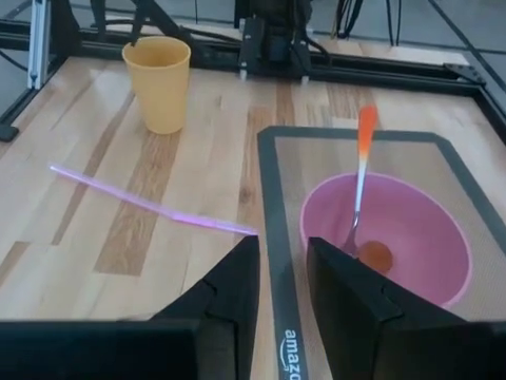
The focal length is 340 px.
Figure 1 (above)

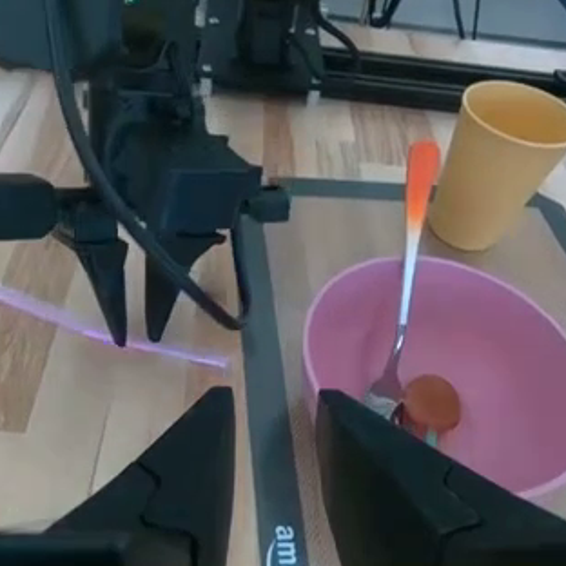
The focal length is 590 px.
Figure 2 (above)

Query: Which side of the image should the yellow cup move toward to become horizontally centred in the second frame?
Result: Left.
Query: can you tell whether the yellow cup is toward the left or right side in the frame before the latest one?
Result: Left.
